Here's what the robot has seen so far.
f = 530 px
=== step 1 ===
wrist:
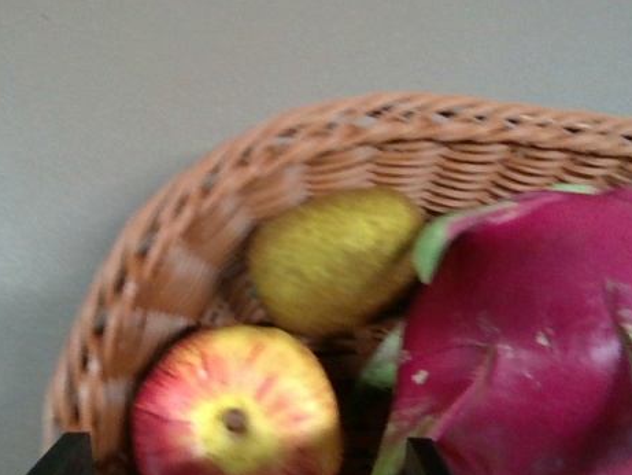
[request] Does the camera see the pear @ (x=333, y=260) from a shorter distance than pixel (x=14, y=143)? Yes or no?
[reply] yes
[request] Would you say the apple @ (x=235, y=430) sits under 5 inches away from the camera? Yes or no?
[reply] no
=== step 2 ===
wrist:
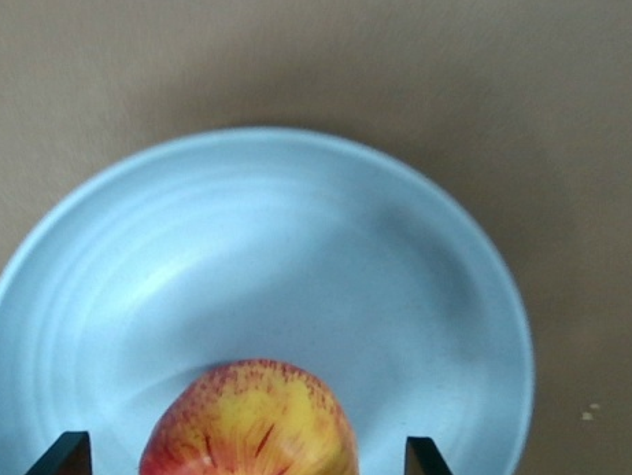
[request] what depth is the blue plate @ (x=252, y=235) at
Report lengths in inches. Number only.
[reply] 7.7
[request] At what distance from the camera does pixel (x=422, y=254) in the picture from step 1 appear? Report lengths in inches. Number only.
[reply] 6.8
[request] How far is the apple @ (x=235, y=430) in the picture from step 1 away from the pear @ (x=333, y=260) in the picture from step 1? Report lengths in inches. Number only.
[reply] 2.5
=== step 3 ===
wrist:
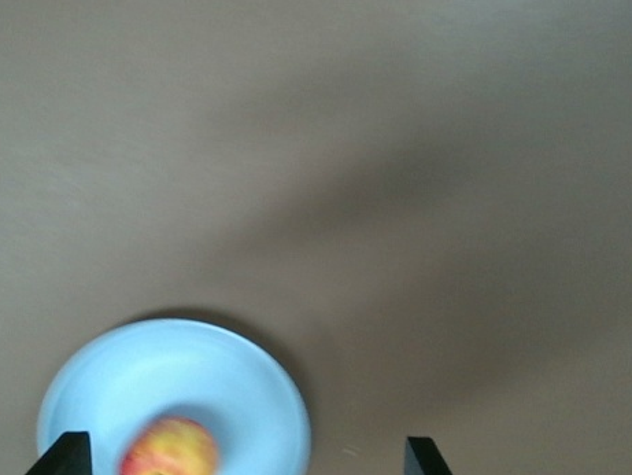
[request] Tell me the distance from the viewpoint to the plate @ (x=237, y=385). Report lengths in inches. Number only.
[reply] 16.1
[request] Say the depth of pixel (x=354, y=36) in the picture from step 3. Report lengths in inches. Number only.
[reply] 15.1
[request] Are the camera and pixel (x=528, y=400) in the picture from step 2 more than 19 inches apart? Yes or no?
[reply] no
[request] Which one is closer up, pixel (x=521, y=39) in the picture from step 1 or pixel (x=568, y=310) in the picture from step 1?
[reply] pixel (x=568, y=310) in the picture from step 1
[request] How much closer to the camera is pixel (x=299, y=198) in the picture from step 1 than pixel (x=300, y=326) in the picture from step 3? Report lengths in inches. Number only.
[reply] 8.6
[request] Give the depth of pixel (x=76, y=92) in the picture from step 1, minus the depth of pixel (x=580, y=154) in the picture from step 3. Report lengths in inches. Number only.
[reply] -7.8
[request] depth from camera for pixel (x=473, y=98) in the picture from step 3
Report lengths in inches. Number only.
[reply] 15.9
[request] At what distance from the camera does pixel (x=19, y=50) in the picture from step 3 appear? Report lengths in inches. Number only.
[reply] 13.8
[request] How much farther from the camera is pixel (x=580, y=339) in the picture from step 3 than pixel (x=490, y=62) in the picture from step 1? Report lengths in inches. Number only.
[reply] 7.4
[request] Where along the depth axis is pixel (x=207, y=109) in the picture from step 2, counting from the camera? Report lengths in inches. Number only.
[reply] 7.5
